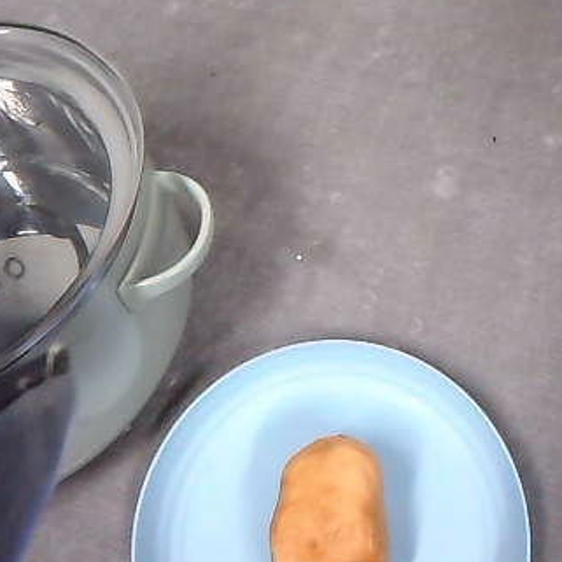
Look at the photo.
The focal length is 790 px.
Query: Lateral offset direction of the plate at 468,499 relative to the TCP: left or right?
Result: Right
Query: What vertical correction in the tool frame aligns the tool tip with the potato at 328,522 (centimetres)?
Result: 19.5 centimetres down
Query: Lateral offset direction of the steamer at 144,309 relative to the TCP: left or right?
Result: Left
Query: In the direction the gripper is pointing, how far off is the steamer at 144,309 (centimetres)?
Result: 24.5 centimetres
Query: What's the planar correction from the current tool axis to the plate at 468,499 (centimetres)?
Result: 6.9 centimetres right, then 22.3 centimetres down
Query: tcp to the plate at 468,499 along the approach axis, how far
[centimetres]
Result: 22.5 centimetres
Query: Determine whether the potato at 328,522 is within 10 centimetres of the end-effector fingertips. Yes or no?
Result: No
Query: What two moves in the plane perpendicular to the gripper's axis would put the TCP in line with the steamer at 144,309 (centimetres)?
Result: 10.0 centimetres left, then 11.8 centimetres down
